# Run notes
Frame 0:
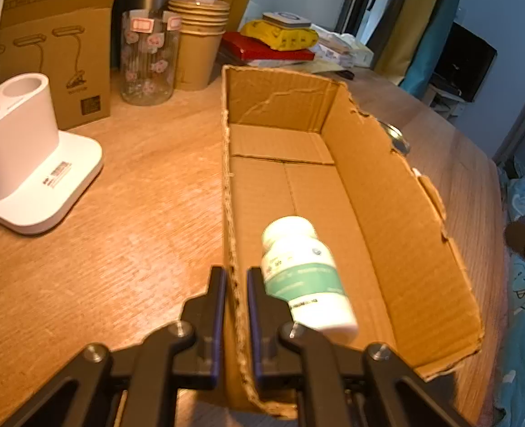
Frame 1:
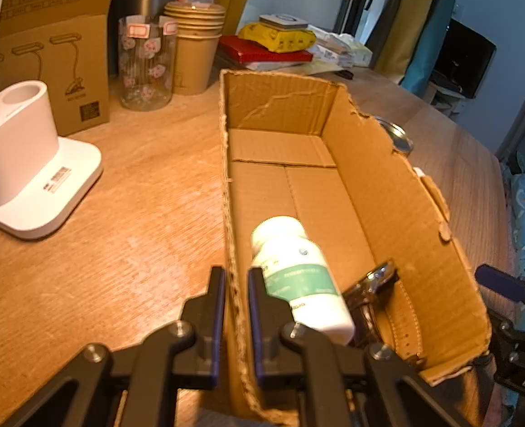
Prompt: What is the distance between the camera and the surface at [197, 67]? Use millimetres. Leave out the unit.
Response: 300

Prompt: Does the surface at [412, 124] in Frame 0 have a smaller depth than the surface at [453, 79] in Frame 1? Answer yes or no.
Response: Yes

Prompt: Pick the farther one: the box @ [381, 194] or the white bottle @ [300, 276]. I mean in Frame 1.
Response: box

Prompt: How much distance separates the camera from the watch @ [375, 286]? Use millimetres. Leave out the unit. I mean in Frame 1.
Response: 135

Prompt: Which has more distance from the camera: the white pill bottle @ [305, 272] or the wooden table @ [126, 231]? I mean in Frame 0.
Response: wooden table

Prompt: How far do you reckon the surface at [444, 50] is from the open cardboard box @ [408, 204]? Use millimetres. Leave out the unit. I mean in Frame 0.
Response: 1916

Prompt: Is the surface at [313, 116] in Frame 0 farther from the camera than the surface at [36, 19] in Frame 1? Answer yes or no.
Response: Yes

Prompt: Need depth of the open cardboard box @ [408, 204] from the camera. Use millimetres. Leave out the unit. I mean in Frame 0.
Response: 169

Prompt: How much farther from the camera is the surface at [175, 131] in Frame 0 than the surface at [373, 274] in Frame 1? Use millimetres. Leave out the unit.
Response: 114

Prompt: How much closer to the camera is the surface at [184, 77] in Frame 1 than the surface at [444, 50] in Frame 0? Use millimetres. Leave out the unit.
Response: 998

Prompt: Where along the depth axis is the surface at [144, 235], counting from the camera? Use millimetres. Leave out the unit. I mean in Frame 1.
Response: 174

